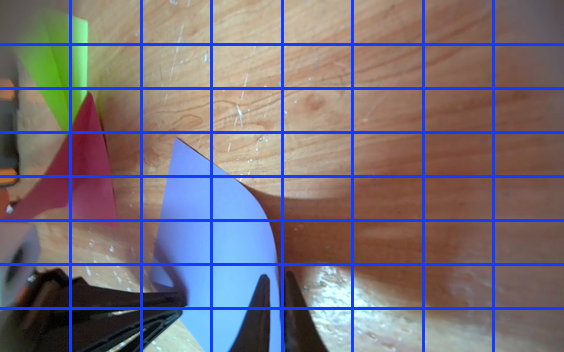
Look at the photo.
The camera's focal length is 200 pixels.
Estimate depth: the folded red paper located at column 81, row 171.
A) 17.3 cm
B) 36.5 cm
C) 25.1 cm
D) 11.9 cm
C) 25.1 cm

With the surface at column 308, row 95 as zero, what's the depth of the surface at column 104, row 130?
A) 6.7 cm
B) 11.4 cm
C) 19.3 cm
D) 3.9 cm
B) 11.4 cm

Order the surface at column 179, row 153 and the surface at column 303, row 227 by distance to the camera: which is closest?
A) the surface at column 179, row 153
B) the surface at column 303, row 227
B) the surface at column 303, row 227

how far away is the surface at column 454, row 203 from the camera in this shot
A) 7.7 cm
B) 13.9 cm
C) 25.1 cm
A) 7.7 cm

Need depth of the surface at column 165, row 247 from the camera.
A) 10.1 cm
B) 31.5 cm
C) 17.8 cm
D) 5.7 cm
C) 17.8 cm

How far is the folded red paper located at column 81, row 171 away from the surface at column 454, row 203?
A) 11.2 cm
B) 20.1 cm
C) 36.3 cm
C) 36.3 cm

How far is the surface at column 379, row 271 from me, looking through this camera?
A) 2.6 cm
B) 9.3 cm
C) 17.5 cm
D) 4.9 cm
B) 9.3 cm

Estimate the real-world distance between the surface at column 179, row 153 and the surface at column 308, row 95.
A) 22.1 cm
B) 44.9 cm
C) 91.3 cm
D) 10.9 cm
D) 10.9 cm

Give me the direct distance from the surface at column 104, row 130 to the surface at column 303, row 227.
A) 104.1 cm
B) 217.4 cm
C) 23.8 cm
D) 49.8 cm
C) 23.8 cm

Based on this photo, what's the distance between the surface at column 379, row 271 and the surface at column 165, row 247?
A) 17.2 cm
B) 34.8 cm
A) 17.2 cm

